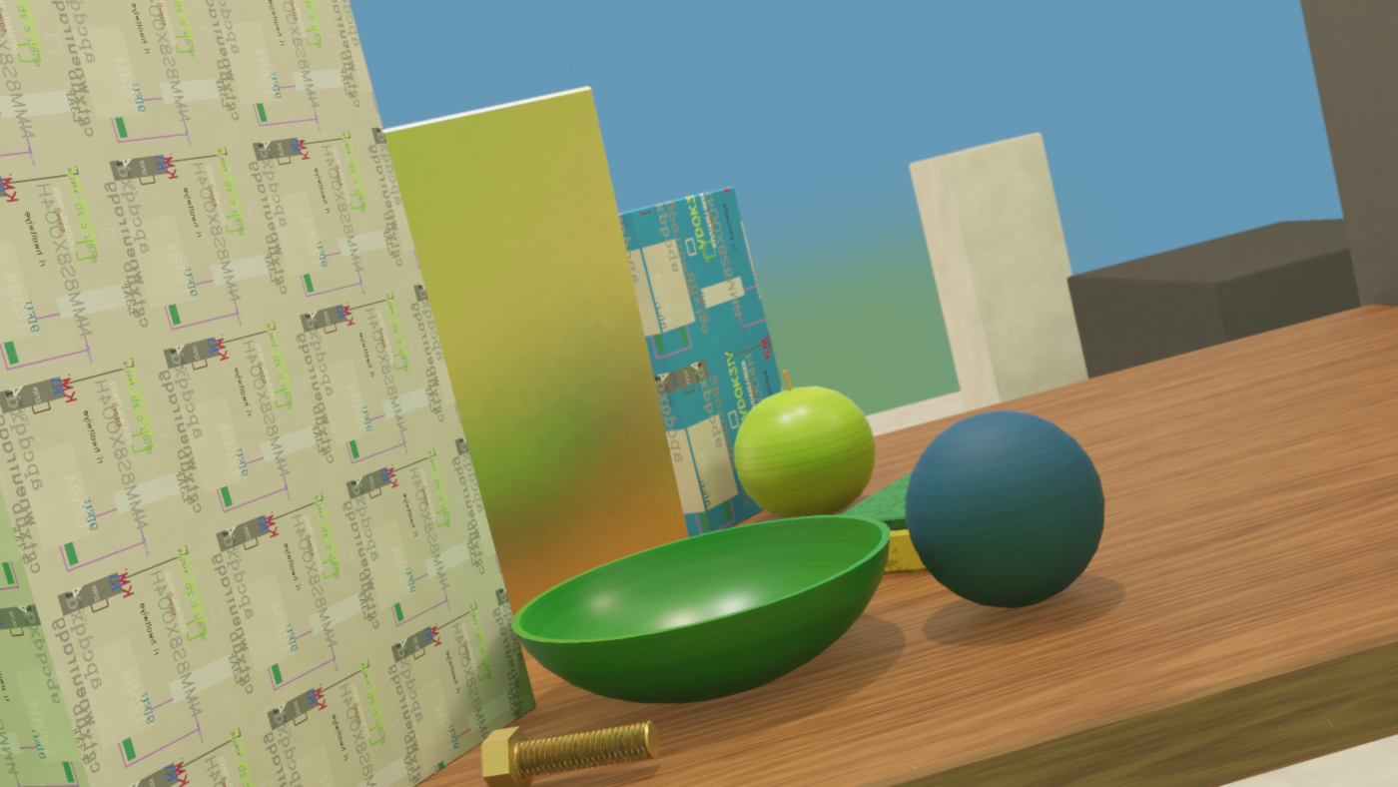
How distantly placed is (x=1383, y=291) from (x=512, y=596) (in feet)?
2.07

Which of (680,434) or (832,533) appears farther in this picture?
(680,434)

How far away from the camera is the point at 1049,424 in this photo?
575mm

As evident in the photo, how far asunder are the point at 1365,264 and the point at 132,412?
0.83m

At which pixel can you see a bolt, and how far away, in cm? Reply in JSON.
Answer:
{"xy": [562, 753], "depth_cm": 51.2}

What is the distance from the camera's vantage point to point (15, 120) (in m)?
0.46

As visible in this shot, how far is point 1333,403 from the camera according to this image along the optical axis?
2.596 ft

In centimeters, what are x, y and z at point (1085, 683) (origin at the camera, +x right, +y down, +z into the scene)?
(11.7, 8.8, 49.1)

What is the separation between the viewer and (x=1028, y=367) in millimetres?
2895

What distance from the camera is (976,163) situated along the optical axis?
9.356 ft

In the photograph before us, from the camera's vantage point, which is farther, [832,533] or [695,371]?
[695,371]

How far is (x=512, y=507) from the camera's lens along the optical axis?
0.71m

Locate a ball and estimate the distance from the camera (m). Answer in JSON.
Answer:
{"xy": [1005, 508], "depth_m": 0.551}

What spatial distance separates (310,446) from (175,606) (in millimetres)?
75

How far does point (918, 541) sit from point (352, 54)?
0.27 metres

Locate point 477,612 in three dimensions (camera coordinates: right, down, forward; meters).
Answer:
(-0.081, 0.080, 0.590)

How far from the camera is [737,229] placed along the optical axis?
2.931 ft

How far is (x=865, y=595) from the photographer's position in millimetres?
558

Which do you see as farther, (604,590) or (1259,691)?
(604,590)
